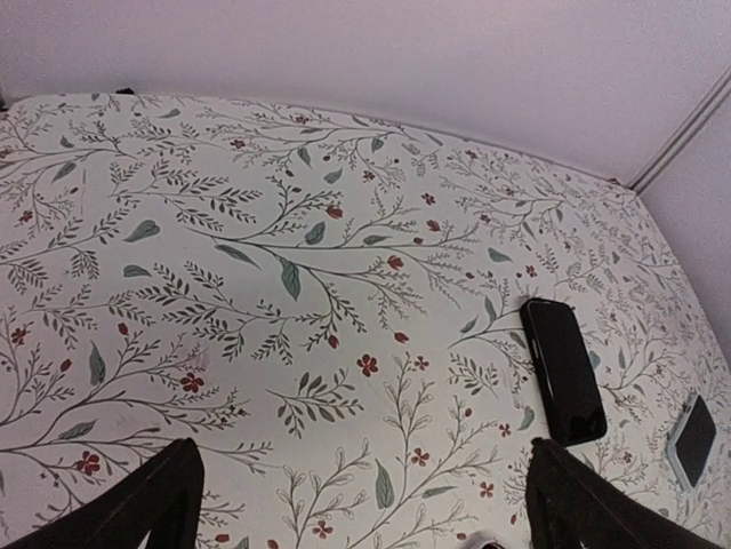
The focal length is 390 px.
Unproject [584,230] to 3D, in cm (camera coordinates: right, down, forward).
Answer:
(32.9, -5.7, 51.2)

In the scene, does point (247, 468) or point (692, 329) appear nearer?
point (247, 468)

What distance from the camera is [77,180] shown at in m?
0.286

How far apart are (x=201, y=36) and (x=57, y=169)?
211 millimetres

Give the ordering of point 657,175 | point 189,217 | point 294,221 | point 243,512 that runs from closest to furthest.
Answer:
1. point 243,512
2. point 189,217
3. point 294,221
4. point 657,175

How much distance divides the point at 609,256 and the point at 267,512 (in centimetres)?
54.5

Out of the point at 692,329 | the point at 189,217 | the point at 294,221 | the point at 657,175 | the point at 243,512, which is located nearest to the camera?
the point at 243,512

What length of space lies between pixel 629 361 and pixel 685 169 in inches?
21.54

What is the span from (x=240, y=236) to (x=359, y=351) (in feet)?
0.445

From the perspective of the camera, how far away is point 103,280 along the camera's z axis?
248mm

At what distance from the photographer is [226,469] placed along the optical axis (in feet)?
0.692

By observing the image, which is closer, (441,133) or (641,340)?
(641,340)

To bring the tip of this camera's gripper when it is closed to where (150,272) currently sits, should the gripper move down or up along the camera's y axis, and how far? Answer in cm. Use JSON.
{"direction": "up", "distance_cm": 4.9}

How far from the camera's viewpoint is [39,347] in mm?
203

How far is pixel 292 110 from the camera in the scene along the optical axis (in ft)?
1.435

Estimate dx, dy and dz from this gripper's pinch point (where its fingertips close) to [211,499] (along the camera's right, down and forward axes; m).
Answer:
(-0.092, 0.088, 0.103)

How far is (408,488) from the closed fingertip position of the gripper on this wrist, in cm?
18.0

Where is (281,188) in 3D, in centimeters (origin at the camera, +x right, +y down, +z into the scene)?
(-7.6, -7.7, 35.9)

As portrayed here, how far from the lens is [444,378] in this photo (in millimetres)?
300

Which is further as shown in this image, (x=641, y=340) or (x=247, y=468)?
(x=641, y=340)

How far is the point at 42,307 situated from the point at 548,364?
1.399 ft

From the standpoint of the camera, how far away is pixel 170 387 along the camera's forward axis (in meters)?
0.228

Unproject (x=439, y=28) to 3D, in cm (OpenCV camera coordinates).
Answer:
(9.3, -29.2, 40.4)

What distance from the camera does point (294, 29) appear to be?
14.87 inches

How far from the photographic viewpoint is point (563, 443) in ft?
0.951

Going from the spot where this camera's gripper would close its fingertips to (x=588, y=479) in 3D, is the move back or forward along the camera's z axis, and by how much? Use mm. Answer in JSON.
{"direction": "back", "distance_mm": 27}

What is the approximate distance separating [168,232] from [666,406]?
1.928 feet
